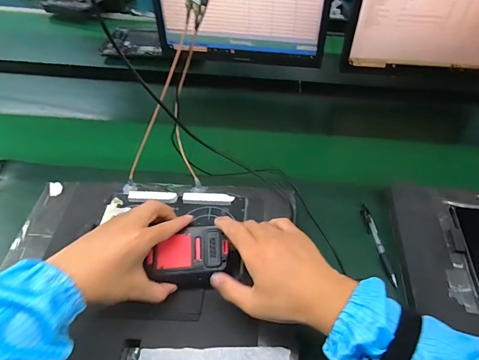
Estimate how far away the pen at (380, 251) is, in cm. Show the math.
Opposite edges: (362, 205), (397, 289)
Real span across the view ≈ 14.1 cm
Span in the image = √((397 - 362)² + (289 - 205)²) = 91 px
Focal length ≈ 340 px
Distance from the camera = focal length · real span / span in the image = 340 · 14.1 / 91 = 52.7 cm
